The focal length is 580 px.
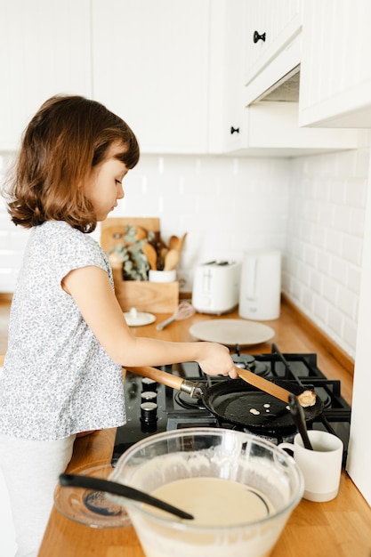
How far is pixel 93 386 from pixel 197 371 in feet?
1.78

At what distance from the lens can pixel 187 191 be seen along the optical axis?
2410mm

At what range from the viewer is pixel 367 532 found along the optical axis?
865 mm

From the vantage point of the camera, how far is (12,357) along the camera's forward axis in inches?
42.8

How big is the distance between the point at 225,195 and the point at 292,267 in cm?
41

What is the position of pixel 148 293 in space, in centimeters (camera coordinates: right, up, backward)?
(-14, -6, -221)

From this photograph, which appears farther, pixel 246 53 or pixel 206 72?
pixel 206 72

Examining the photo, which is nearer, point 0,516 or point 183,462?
point 183,462

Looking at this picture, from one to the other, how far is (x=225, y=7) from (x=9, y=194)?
3.82ft

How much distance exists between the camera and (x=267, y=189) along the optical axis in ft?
7.93

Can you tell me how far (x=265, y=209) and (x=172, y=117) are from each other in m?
0.65

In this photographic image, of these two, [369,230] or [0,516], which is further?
[0,516]

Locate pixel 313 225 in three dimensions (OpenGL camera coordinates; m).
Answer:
(0.45, 0.19, -2.04)

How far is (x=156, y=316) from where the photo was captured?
85.9 inches

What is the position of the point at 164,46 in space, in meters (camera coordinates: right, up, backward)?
(-0.07, 0.78, -1.94)

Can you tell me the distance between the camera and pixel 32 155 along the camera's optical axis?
107 cm

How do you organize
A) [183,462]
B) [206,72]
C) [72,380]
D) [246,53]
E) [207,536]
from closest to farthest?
[207,536], [183,462], [72,380], [246,53], [206,72]

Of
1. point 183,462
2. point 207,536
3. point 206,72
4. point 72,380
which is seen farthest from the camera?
point 206,72

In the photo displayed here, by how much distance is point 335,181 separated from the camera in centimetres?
179

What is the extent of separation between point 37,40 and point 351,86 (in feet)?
4.87

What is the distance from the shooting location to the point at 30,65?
6.33ft

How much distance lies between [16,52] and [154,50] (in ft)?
1.50

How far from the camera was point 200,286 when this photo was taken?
217 centimetres
